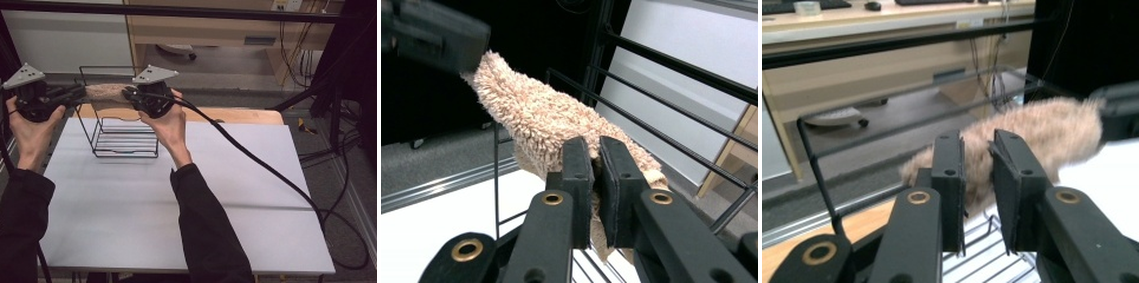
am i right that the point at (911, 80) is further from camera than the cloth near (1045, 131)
yes
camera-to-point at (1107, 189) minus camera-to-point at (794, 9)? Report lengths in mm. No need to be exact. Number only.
-679
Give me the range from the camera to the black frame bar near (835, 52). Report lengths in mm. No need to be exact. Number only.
892
